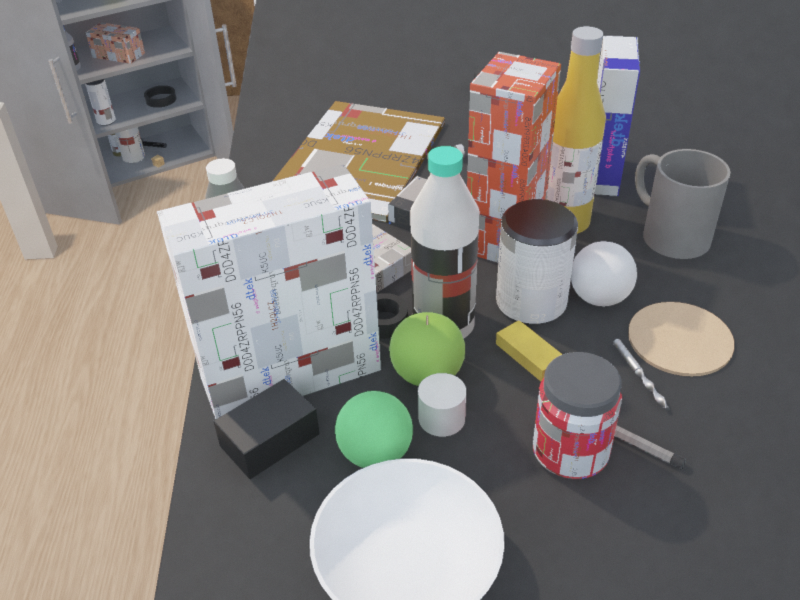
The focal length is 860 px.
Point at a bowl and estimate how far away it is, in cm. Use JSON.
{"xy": [407, 535], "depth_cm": 69.6}
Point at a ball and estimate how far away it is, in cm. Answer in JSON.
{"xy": [373, 429], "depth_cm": 70.8}
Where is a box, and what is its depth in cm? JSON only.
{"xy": [509, 139], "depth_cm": 84.9}
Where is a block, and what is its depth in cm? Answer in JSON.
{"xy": [527, 348], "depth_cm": 83.5}
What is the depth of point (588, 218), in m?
0.990
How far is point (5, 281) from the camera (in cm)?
224.0
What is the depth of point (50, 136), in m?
2.257
